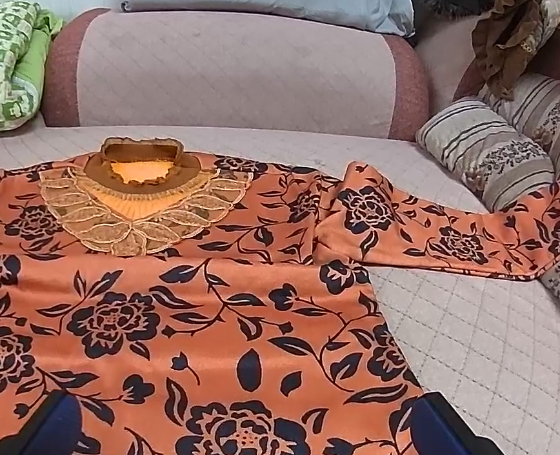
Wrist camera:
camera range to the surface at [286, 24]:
73 centimetres
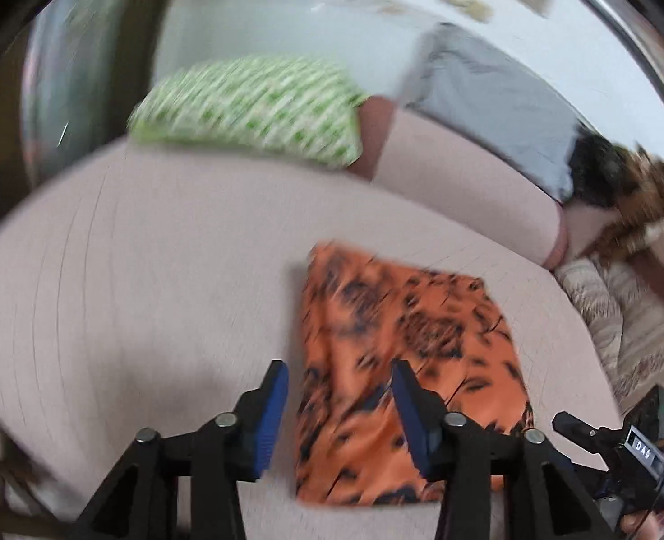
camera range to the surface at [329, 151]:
54 centimetres
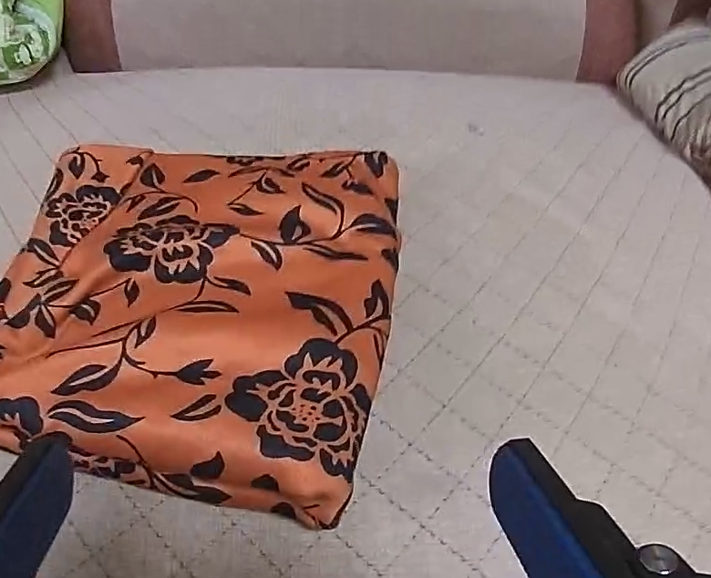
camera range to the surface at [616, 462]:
28 centimetres
